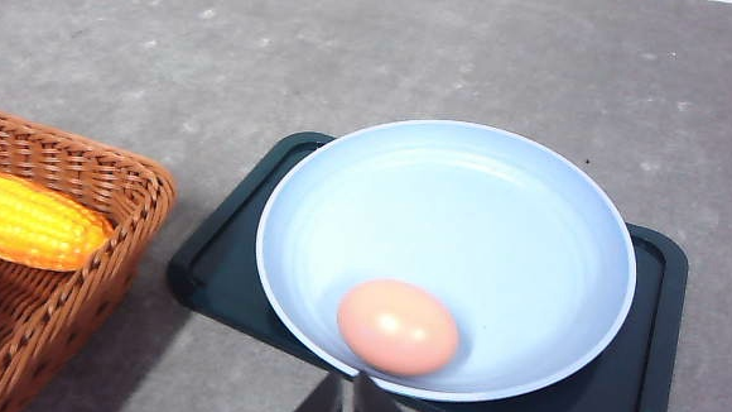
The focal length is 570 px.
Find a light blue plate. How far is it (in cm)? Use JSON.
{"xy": [465, 211], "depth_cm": 34.7}
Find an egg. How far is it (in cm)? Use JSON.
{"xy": [394, 325], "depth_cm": 25.5}
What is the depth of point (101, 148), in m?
0.32
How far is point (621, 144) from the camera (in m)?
0.40
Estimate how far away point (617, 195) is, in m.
0.37
